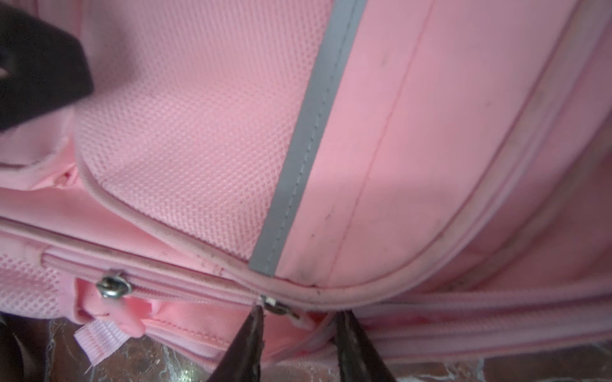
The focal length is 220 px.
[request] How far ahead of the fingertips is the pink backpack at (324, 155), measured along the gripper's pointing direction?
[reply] Estimated 0.5 centimetres.
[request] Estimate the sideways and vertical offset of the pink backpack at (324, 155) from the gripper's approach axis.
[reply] It's 0.7 centimetres right and 6.7 centimetres up in the gripper's frame.
